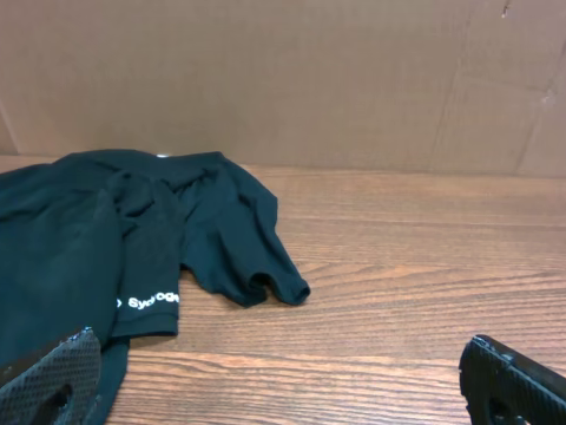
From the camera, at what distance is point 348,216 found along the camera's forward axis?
0.489 metres

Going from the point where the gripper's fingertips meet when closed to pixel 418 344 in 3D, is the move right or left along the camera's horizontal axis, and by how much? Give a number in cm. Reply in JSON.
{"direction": "right", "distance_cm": 11.2}

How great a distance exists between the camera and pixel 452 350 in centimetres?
31.0

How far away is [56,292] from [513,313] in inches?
15.43

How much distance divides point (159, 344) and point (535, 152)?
0.615m

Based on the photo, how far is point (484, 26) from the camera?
504 millimetres

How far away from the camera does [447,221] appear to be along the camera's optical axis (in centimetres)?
49.0

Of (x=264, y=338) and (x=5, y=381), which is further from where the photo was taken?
(x=264, y=338)

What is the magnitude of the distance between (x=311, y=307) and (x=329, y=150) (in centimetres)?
32.0

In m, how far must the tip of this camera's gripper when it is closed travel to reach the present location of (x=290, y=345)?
0.225

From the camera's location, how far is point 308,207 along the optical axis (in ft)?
1.662

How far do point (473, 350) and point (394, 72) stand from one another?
0.515 metres

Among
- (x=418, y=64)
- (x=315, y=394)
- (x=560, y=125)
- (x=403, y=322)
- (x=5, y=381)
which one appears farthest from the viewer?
(x=560, y=125)

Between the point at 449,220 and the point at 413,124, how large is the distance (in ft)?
0.550

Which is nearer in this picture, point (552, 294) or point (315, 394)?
point (315, 394)

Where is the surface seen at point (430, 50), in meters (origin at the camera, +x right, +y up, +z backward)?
(0.202, 0.221, -0.521)

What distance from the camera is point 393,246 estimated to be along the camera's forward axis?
0.437m

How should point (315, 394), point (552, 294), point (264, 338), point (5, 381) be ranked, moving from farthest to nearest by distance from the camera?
point (552, 294)
point (264, 338)
point (315, 394)
point (5, 381)

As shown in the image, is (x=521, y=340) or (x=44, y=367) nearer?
(x=44, y=367)

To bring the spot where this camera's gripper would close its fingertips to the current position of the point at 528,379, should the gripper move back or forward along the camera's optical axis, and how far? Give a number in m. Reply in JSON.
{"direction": "back", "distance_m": 0.024}

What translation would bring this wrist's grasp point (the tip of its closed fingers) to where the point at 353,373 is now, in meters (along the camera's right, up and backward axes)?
(0.054, -0.087, -0.192)

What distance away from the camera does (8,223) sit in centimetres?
40.9

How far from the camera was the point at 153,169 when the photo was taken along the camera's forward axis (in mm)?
548

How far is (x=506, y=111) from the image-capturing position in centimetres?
56.7

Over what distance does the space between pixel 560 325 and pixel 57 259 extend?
45.2cm

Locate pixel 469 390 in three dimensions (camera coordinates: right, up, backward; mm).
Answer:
(45, -43, -92)

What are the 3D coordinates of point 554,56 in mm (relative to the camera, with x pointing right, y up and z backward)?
(376, 216, -525)
